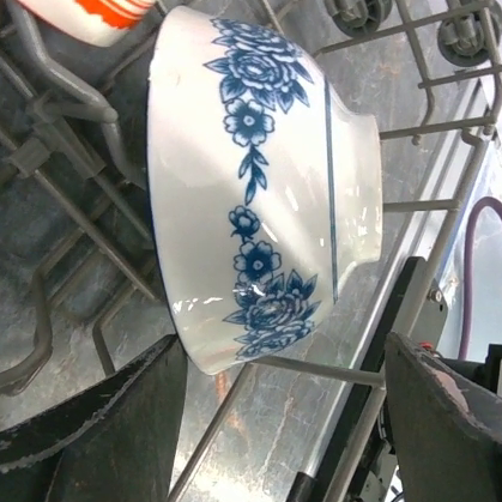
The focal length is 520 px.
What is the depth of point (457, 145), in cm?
43.4
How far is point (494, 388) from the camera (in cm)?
27.9
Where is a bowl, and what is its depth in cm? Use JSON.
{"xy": [262, 152], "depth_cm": 12.5}
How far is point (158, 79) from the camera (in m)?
0.120
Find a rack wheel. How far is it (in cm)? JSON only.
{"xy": [467, 55], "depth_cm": 23.7}
